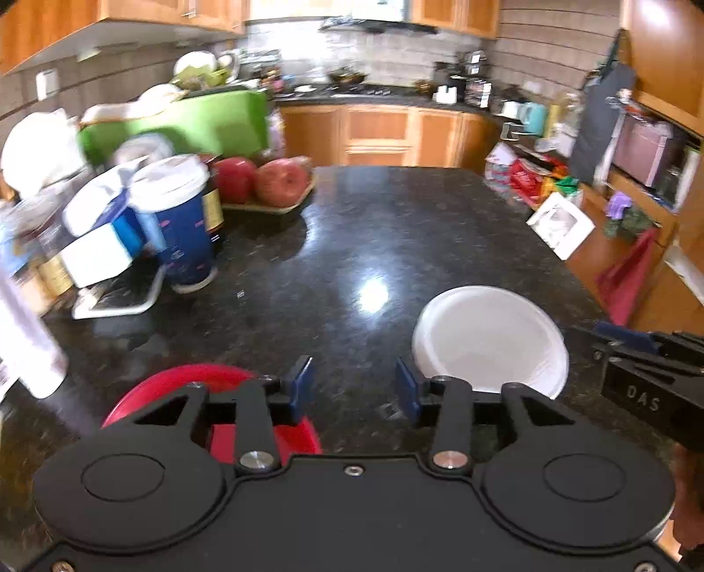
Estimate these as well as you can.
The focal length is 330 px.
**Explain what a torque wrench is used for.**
It tightens a bolt or nut to a chosen amount of turning force.

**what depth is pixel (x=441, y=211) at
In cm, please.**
54 cm, roughly.

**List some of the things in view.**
Bowls, a blue cup, red fruit, cabinets, a stove, a black gripper

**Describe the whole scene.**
A black gripper is held over a dark, shiny countertop in a kitchen, with a red dish and a white bowl in front of it. The left side is cluttered with containers, a blue cup with a white lid and some red fruit. Wooden cabinets and a stove are at the back, and more items are crowded along the right side.

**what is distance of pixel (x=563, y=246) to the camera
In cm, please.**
I'd say 142 cm.

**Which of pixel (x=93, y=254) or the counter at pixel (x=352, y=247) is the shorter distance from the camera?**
pixel (x=93, y=254)

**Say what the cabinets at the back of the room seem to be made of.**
Light brown wood

